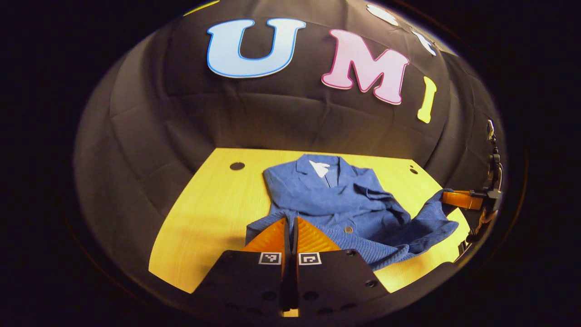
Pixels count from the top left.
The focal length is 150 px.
Give an estimate of the distance between the spot at pixel x=269, y=118 and the spot at pixel x=300, y=91. Use centimetres. Leave out the unit.
16.4

Give an estimate of the distance between the spot at pixel x=214, y=146 and the spot at pixel x=381, y=174. Use centimetres. Leave out the unit.
73.1

Give an estimate of the distance between the spot at pixel x=229, y=235 and the spot at pixel x=317, y=104. Use centimetres. Leave out the unit.
52.8

Looking at this photo, what's the depth of the spot at pixel x=317, y=104? Use centimetres. Leave out the unit.
47.4

Need the closer of the spot at pixel x=229, y=235 and the spot at pixel x=300, y=91 to the camera.
spot at pixel x=229, y=235

Estimate how far from the lens the spot at pixel x=381, y=174 is. Use centimetres. Leave out the unit.
51.7

In this picture, how far from the camera is the spot at pixel x=269, y=118? Use centimetres. Leave out the unit.
51.2

